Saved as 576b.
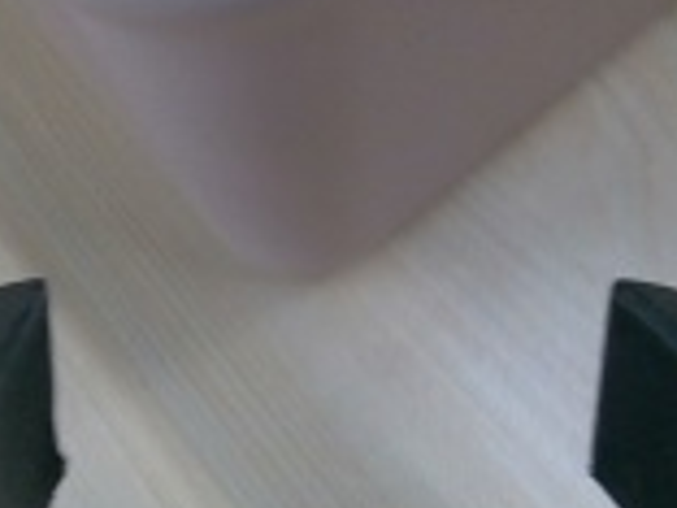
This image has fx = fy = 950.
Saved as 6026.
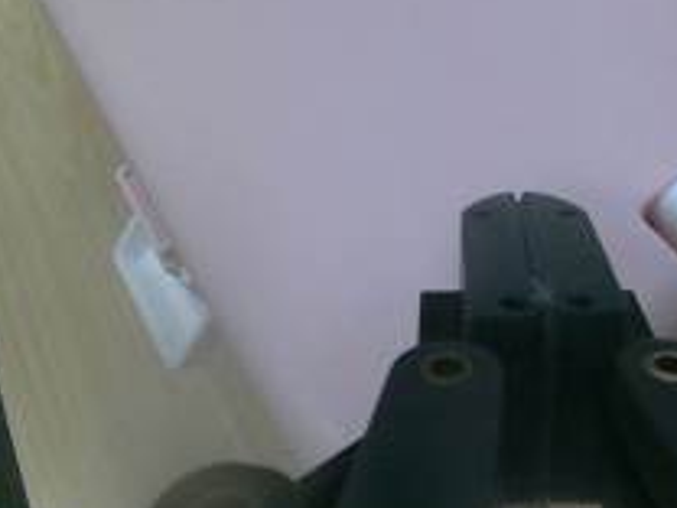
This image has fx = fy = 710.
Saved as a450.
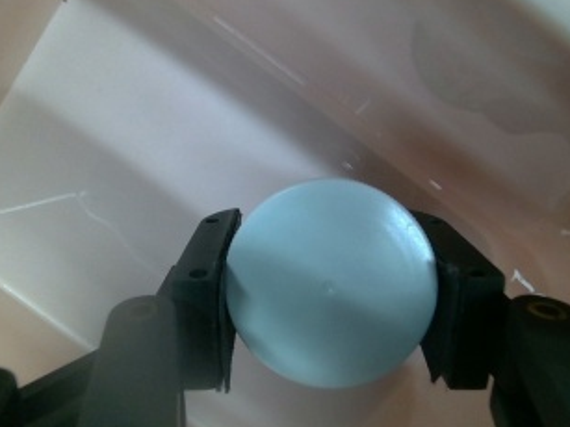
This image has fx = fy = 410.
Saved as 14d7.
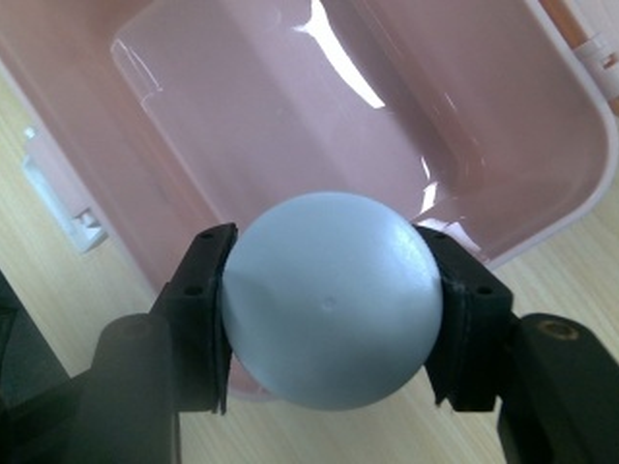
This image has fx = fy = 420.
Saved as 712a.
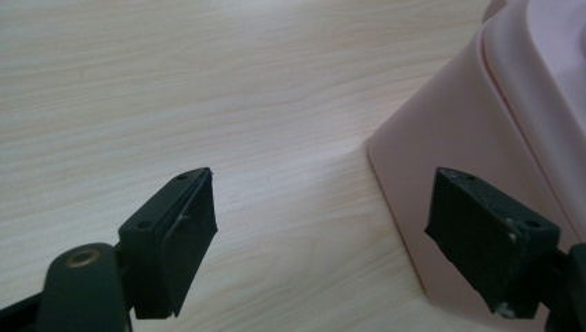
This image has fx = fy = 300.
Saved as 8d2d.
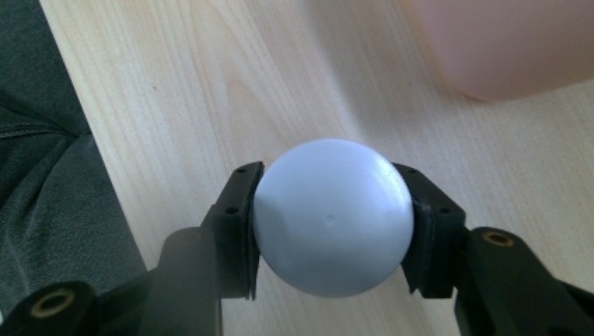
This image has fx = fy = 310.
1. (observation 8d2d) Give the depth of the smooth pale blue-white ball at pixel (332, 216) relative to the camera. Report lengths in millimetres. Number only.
75
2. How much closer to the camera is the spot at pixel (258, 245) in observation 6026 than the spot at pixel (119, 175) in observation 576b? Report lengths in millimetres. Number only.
91
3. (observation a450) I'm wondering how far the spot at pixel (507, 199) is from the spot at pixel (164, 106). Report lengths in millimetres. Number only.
139
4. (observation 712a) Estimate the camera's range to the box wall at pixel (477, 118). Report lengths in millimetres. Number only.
137
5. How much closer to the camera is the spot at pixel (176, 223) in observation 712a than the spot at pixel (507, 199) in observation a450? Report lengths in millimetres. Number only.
86
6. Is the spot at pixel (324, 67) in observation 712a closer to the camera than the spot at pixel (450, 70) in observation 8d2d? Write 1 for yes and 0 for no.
0
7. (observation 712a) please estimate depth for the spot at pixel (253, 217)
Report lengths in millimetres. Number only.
213
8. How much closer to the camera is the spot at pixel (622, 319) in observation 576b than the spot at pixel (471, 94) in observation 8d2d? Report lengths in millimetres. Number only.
22
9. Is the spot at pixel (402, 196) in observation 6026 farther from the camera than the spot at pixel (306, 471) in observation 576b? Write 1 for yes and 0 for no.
0
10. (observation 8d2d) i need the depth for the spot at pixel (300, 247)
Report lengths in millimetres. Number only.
76
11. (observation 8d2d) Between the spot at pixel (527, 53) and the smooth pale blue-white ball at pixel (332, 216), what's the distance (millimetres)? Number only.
71
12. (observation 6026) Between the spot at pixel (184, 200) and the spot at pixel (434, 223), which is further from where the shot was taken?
spot at pixel (184, 200)
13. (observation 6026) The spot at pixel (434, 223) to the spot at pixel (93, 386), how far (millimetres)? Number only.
256
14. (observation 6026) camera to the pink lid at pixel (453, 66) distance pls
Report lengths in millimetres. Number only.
128
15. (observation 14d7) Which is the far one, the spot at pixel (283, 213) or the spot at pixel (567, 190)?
spot at pixel (567, 190)
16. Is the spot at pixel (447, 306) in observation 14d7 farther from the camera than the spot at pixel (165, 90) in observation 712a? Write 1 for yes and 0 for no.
0
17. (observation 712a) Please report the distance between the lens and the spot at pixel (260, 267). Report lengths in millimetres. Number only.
205
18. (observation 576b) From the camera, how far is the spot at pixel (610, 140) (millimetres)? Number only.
216
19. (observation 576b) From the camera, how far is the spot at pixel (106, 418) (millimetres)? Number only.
203
